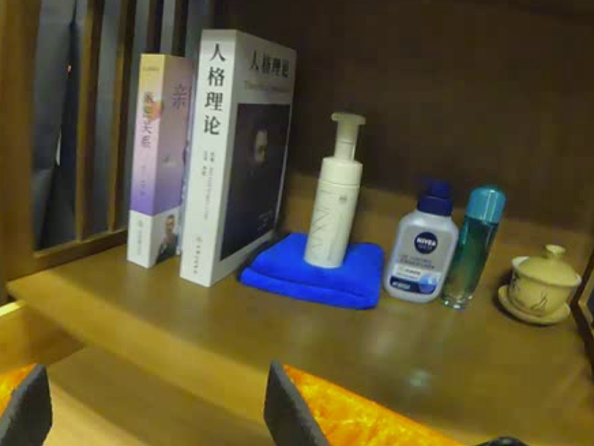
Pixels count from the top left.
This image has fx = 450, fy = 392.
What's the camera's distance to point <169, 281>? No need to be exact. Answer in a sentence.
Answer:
The estimated depth of point <169, 281> from the camera is 0.41 metres.
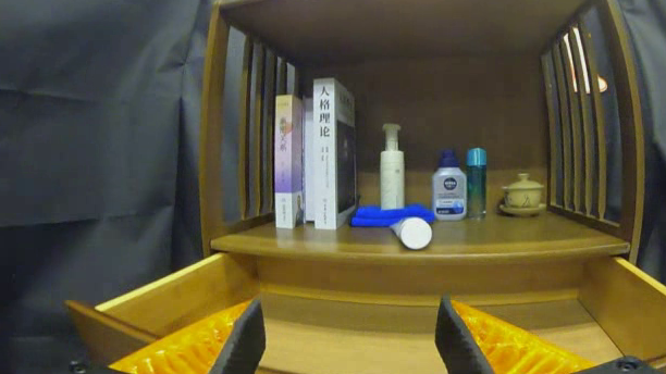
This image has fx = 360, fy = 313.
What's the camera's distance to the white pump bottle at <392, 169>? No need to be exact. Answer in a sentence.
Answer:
The estimated depth of the white pump bottle at <392, 169> from the camera is 0.62 metres.
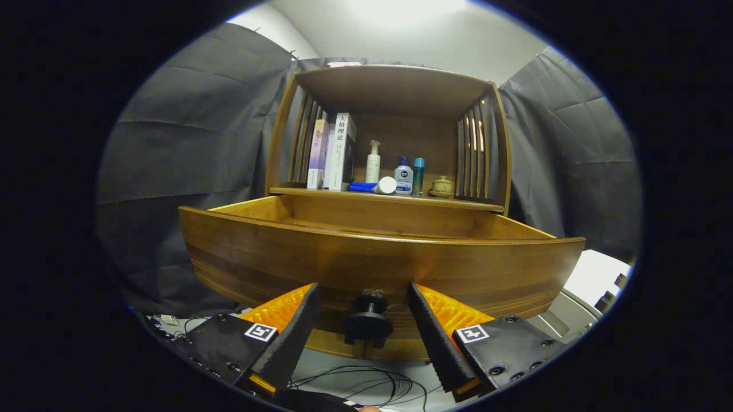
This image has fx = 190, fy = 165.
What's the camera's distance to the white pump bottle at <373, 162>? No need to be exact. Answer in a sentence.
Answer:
The estimated depth of the white pump bottle at <373, 162> from the camera is 0.59 metres.
